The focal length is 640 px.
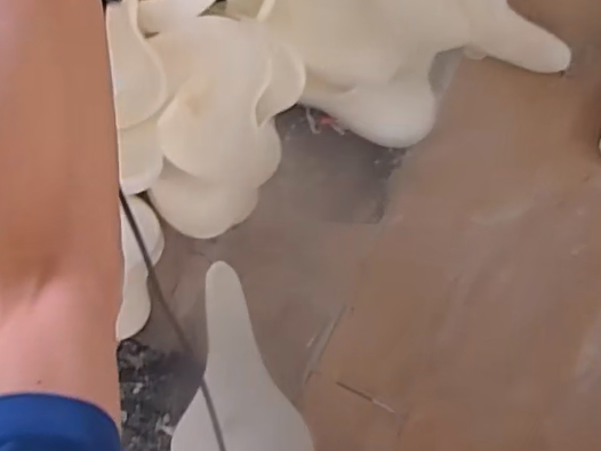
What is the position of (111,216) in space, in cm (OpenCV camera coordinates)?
(-9.7, -0.4, 34.5)

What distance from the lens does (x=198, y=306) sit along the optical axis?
0.772 m

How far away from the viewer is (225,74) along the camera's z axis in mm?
668

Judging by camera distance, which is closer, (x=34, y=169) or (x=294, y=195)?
(x=34, y=169)

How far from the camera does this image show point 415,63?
733mm

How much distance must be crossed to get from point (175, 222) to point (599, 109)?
0.514 meters

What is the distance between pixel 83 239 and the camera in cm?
32.3

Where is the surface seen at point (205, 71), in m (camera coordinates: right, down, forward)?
(-0.094, -0.155, 0.676)

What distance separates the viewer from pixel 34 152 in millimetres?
327

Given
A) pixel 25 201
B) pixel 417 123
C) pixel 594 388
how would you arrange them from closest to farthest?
pixel 25 201 → pixel 594 388 → pixel 417 123

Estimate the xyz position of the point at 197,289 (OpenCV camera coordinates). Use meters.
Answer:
(-0.122, 0.077, 0.777)

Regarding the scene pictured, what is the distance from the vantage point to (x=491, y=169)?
29.47 inches

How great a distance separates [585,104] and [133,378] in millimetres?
638

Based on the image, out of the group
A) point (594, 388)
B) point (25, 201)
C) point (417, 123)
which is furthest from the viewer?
point (417, 123)

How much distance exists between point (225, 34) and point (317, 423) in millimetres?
429

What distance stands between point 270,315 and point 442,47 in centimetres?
37.0

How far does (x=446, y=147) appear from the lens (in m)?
0.762

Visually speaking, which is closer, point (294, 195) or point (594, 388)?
point (594, 388)

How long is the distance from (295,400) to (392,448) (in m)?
0.127

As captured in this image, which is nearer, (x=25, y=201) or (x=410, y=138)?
(x=25, y=201)

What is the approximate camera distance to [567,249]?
72.6 cm

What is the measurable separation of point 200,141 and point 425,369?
14.13 inches

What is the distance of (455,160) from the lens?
0.758 metres
